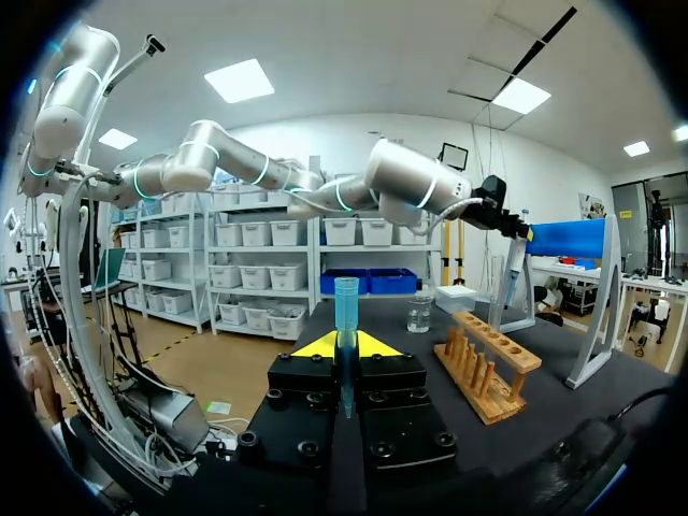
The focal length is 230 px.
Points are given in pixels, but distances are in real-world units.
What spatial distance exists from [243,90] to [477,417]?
279.3cm

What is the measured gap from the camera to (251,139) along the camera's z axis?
2.541m

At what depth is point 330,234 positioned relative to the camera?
1949 millimetres

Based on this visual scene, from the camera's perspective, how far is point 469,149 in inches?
95.64

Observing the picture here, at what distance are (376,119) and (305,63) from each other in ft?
3.918

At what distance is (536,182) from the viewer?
240.8 cm

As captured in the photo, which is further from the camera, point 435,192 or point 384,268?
point 384,268

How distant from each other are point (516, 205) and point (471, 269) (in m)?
1.163

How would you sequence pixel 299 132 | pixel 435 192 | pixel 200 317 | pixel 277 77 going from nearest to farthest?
1. pixel 435 192
2. pixel 277 77
3. pixel 200 317
4. pixel 299 132

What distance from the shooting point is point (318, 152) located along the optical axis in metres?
2.511

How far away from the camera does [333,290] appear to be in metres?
1.956

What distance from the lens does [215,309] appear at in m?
2.215

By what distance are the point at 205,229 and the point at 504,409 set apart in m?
2.554

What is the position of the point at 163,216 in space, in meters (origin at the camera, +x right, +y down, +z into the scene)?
(-2.281, -0.420, 2.095)

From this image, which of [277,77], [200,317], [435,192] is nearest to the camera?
[435,192]

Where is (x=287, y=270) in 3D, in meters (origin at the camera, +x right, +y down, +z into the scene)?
(-0.552, 0.179, 2.003)

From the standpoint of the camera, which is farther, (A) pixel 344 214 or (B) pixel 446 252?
(A) pixel 344 214

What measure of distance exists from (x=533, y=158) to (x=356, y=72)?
2.875 m

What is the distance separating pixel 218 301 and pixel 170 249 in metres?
0.858

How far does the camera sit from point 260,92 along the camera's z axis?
187.6 cm

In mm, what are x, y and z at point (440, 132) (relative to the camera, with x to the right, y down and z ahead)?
(1167, -1500, 2443)

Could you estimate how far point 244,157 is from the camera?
1.775ft
